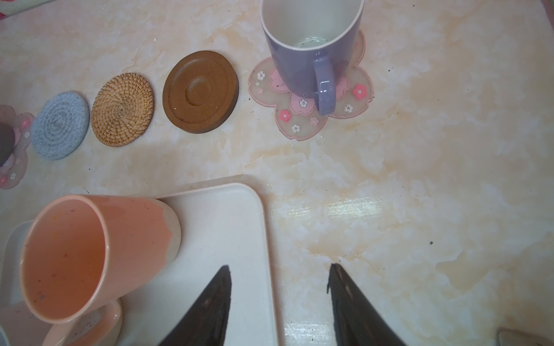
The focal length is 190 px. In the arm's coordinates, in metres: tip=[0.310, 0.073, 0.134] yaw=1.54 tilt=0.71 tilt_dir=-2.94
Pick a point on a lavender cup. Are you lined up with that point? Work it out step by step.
Lavender cup: at (310, 29)
Where the gripper would land if it went straight down: (299, 243)
Error right in the picture ≈ 0.018 m
Error up in the picture ≈ 0.225 m
Picture right, in the arm's axes = (cos(yaw), sin(yaw)) = (cos(1.54), sin(1.54)) = (0.031, 1.000)
Picture up, in the arm's axes = (-sin(yaw), cos(yaw)) = (-1.000, 0.031)
Move = error right * picture right + error up * picture up = 0.018 * (0.031, 1.000) + 0.225 * (-1.000, 0.031) = (-0.224, 0.025) m
Target = tip + move = (0.310, 0.073) + (-0.224, 0.025) = (0.086, 0.098) m
Length of the move = sqrt((-0.224)^2 + 0.025^2) = 0.225 m
Lined up (within 0.02 m)? 0.225 >= 0.02, so no
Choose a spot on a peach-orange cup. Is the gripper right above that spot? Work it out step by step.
Peach-orange cup: at (118, 243)
Where the gripper would land if it went straight down: (299, 243)
Error right in the picture ≈ -0.136 m
Error up in the picture ≈ 0.006 m
Picture right, in the arm's axes = (cos(yaw), sin(yaw)) = (cos(1.54), sin(1.54)) = (0.031, 1.000)
Picture up, in the arm's axes = (-sin(yaw), cos(yaw)) = (-1.000, 0.031)
Move = error right * picture right + error up * picture up = -0.136 * (0.031, 1.000) + 0.006 * (-1.000, 0.031) = (-0.010, -0.136) m
Target = tip + move = (0.310, 0.073) + (-0.010, -0.136) = (0.300, -0.063) m
Length of the move = sqrt((-0.010)^2 + (-0.136)^2) = 0.136 m
Lined up (within 0.02 m)? 0.136 >= 0.02, so no
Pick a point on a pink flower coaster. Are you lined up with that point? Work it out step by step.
Pink flower coaster: at (299, 120)
Where the gripper would land if it went straight down: (299, 243)
Error right in the picture ≈ 0.002 m
Error up in the picture ≈ 0.134 m
Picture right, in the arm's axes = (cos(yaw), sin(yaw)) = (cos(1.54), sin(1.54)) = (0.031, 1.000)
Picture up, in the arm's axes = (-sin(yaw), cos(yaw)) = (-1.000, 0.031)
Move = error right * picture right + error up * picture up = 0.002 * (0.031, 1.000) + 0.134 * (-1.000, 0.031) = (-0.134, 0.006) m
Target = tip + move = (0.310, 0.073) + (-0.134, 0.006) = (0.176, 0.079) m
Length of the move = sqrt((-0.134)^2 + 0.006^2) = 0.134 m
Lined up (within 0.02 m)? 0.134 >= 0.02, so no
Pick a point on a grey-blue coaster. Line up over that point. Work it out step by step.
Grey-blue coaster: at (60, 125)
Where the gripper would land if it went straight down: (299, 243)
Error right in the picture ≈ -0.373 m
Error up in the picture ≈ 0.152 m
Picture right, in the arm's axes = (cos(yaw), sin(yaw)) = (cos(1.54), sin(1.54)) = (0.031, 1.000)
Picture up, in the arm's axes = (-sin(yaw), cos(yaw)) = (-1.000, 0.031)
Move = error right * picture right + error up * picture up = -0.373 * (0.031, 1.000) + 0.152 * (-1.000, 0.031) = (-0.164, -0.368) m
Target = tip + move = (0.310, 0.073) + (-0.164, -0.368) = (0.146, -0.295) m
Length of the move = sqrt((-0.164)^2 + (-0.368)^2) = 0.403 m
Lined up before the move (within 0.02 m)? 0.403 >= 0.02, so no
